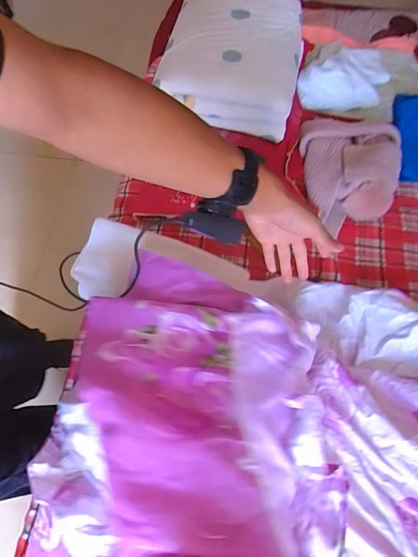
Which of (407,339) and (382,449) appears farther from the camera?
(407,339)

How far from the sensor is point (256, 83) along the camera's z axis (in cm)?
80.0

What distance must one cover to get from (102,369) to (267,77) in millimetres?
714

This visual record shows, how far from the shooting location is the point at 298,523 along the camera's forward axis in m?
0.520

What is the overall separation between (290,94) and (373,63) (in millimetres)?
431

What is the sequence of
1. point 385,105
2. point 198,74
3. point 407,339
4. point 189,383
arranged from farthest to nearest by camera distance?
point 385,105 > point 198,74 > point 407,339 > point 189,383

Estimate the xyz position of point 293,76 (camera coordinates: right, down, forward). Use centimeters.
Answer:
(20.2, -48.6, 87.0)

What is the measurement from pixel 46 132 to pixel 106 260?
50.1 centimetres

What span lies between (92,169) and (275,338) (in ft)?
4.232

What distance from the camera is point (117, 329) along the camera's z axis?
1.846 feet

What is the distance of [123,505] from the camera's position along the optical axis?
432 millimetres

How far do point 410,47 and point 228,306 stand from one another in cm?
106.8

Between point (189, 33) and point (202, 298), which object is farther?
point (189, 33)

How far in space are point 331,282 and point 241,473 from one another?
478 millimetres

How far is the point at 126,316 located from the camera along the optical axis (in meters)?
0.559

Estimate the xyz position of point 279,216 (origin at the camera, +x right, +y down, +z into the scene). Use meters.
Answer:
(0.084, -0.075, 0.434)

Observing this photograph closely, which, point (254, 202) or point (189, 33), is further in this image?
point (189, 33)

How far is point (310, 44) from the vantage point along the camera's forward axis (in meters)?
1.129

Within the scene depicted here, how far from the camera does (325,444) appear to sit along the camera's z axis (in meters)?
0.627

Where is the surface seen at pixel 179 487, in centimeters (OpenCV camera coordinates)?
(-3.6, 25.6, 44.4)

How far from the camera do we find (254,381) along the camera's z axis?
1.724 ft

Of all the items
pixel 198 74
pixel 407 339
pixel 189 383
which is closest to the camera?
pixel 189 383

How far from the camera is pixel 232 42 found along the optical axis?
0.863m
